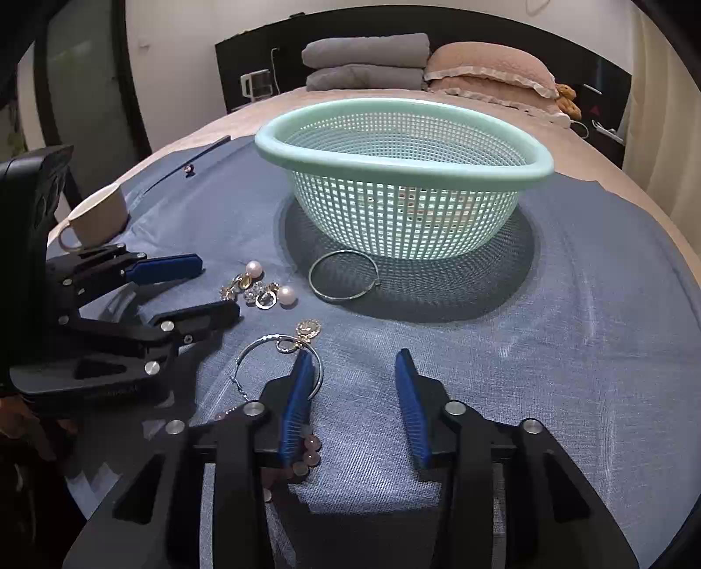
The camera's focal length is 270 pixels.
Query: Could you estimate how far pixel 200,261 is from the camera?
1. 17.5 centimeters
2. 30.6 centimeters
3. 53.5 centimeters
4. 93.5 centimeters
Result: 1
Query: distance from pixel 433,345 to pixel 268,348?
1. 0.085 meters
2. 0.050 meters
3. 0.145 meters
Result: 1
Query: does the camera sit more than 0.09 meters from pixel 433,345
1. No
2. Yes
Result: 2
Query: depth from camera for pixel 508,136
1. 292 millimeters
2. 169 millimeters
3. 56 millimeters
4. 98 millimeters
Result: 2
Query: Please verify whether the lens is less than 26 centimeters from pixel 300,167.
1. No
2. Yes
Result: 2
